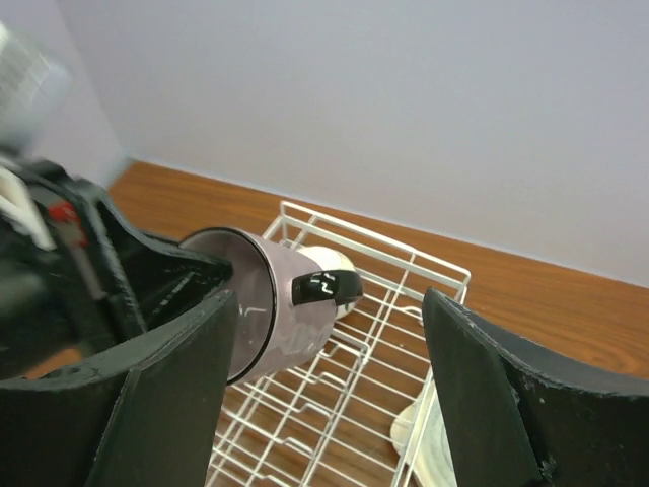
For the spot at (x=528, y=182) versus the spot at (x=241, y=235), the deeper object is the spot at (x=528, y=182).
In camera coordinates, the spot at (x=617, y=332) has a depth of 22.3in.
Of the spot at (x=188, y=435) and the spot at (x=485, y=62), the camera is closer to the spot at (x=188, y=435).
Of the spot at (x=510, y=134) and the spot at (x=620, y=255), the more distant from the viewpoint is the spot at (x=620, y=255).
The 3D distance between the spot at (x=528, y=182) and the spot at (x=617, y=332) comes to 10.0in.
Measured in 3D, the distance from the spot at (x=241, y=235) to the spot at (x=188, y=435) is 5.4in.
